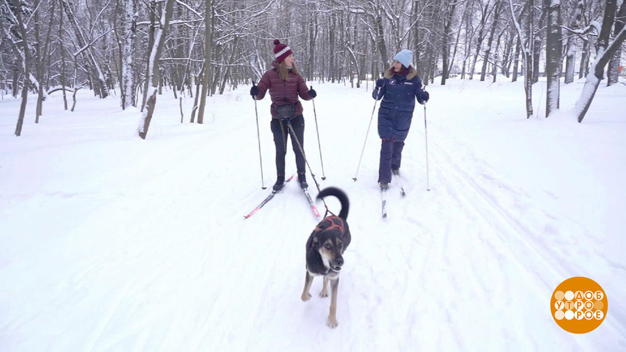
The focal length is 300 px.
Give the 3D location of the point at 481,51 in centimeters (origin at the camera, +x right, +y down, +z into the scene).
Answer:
(1994, -1470, 3491)

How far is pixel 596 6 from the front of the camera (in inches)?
820

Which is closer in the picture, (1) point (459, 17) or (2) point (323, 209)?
(2) point (323, 209)

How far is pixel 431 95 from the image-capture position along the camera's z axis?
2116 centimetres

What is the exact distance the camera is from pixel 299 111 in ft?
16.7

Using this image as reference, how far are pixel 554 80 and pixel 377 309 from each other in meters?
10.4

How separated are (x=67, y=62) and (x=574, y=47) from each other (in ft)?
162

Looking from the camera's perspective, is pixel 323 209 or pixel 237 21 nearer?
pixel 323 209

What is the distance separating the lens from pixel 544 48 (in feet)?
107

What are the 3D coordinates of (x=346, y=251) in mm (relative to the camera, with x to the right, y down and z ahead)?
(419, 947, 3680)

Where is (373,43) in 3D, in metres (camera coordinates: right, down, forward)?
(5.54, -12.19, 27.11)

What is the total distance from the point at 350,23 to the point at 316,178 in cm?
2969

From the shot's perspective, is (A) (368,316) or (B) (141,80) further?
(B) (141,80)

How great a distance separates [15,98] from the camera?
87.5 feet

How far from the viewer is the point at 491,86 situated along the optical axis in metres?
24.0

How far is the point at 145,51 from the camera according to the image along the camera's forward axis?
82.0ft

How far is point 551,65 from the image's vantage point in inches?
365

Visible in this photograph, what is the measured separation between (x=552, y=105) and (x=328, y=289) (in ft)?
33.1

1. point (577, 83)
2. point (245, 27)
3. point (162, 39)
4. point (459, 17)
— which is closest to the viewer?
point (162, 39)

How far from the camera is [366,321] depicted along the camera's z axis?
2.65 metres

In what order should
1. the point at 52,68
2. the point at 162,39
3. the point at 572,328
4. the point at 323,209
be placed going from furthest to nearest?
the point at 52,68
the point at 162,39
the point at 323,209
the point at 572,328

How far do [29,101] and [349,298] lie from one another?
30.5 metres

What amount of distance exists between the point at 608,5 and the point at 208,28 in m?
12.2
